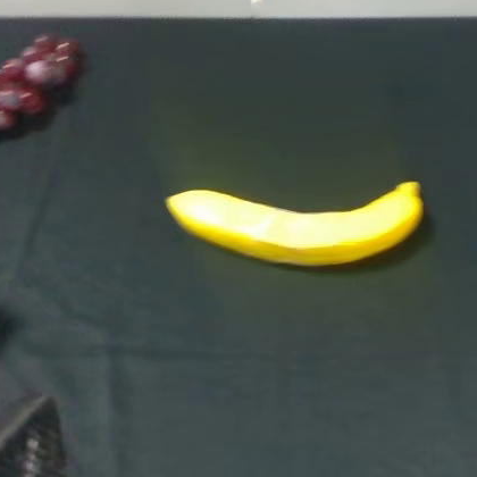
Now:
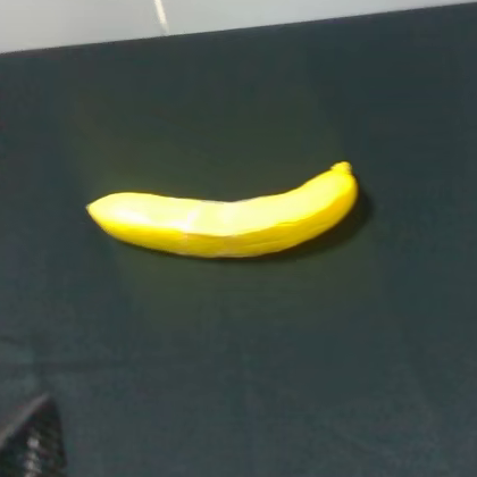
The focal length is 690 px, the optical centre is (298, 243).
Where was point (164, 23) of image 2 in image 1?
[257, 1]
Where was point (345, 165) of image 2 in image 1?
[413, 185]
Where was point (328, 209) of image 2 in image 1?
[391, 232]
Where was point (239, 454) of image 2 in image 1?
[282, 459]
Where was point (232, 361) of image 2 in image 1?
[285, 369]
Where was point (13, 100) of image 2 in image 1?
[104, 73]
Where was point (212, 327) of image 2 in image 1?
[270, 332]
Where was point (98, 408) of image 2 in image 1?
[161, 396]
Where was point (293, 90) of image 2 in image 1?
[373, 93]
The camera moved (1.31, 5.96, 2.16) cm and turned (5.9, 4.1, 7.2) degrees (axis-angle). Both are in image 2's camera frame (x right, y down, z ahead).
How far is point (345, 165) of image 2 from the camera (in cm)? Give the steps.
Same point in image 1: (413, 185)
Lens distortion: small
Without the rotation = (413, 185) rotated by (-5.9, -4.1, -7.2) degrees = (359, 246)
Shift in y = 246 - 165 = 81 px
Pixels from centre = 246 - 243 = 3 px
Depth = (focal length * move down - pixels from centre * move ahead) / shift = (690 * 5.96 - 3 * 2.16) / 81 = (4112.4 - 6.48) / 81 = 4105.92 / 81 = 50.7 cm
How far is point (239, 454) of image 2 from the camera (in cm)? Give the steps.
Same point in image 1: (282, 459)
Lens distortion: small
Without the rotation = (282, 459) rotated by (-5.9, -4.1, -7.2) degrees = (264, 544)
Shift in y = 544 - 454 = 90 px
Pixels from centre = 544 - 243 = 301 px
Depth = (focal length * move down - pixels from centre * move ahead) / shift = (690 * 5.96 - 301 * 2.16) / 90 = (4112.4 - 650.16) / 90 = 3462.24 / 90 = 38.5 cm
